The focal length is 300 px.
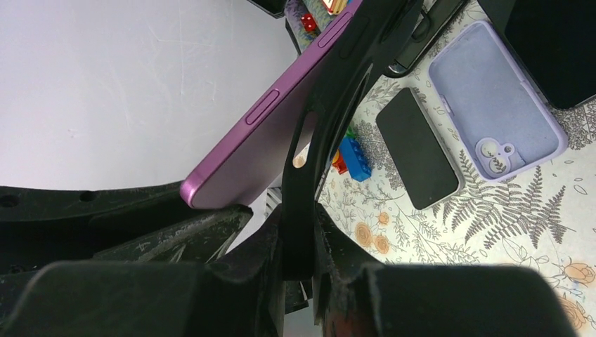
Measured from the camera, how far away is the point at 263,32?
0.662 meters

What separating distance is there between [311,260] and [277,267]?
0.024 metres

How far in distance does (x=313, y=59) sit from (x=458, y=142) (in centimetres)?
26.9

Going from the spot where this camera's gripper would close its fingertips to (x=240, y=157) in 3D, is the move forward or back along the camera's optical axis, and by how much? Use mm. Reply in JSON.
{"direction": "back", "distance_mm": 21}

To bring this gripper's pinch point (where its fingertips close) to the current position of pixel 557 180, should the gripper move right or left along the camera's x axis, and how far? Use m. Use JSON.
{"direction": "right", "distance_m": 0.218}

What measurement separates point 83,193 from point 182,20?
52.9 centimetres

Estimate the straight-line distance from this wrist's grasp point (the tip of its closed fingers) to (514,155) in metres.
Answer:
0.239

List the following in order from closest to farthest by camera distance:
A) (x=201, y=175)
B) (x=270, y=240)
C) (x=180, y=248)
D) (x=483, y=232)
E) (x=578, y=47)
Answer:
(x=270, y=240) → (x=201, y=175) → (x=180, y=248) → (x=578, y=47) → (x=483, y=232)

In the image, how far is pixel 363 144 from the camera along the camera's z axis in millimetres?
464

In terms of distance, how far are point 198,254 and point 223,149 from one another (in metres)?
0.067

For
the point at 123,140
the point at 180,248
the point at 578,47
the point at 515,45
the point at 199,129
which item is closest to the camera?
the point at 180,248

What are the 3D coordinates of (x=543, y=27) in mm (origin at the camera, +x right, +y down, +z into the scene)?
(202, -120, 250)

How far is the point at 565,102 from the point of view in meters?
0.242

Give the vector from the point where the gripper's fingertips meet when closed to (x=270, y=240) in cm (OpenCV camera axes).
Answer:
(-0.9, 0.3, -5.4)

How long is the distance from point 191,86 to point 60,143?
26.1 centimetres

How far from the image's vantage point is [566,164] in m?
0.248

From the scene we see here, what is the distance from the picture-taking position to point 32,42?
0.492 metres

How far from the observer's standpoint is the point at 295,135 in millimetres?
116

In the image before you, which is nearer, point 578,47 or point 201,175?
point 201,175

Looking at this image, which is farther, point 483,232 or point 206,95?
point 206,95

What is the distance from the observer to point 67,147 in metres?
0.562

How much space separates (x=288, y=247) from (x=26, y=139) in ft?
2.110

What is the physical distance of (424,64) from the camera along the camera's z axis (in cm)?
36.1

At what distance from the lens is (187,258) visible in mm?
156

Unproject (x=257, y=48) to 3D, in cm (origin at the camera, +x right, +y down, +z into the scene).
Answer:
(-9.5, -27.3, 66.7)

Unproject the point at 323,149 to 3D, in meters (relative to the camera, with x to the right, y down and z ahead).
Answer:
(0.009, -0.009, 0.118)

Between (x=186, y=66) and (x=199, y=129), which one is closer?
(x=186, y=66)
